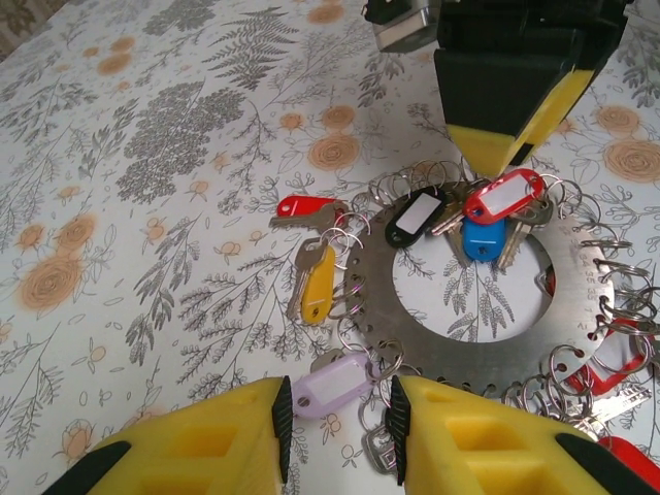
From this camera angle, which side of the black tag @ (417, 218) should you avoid searching to find the red key @ (301, 208): left or right?
=> Right.
Cutting away the image from the bottom up, is the red key @ (301, 208) gone before the lilac tag @ (331, 384)?
=> No.
To bring the black tag @ (417, 218) into the middle of the view after focusing on the red key @ (301, 208), should I tell the operator to pan left or right?
=> Right.
Suppose the image were accidentally flipped left-to-right. On which side of centre would the red tag @ (503, 196) then be, left or right?
=> Left.
If the red tag @ (503, 196) were packed so it is in the same image column as the lilac tag @ (331, 384), would that mean pushing it left?
=> Yes.
Suppose wrapping paper unrolled sideways across the frame reached the lilac tag @ (331, 384) first and the blue key @ (482, 240) second. Which edge, left or right, did it start at?
=> Left.
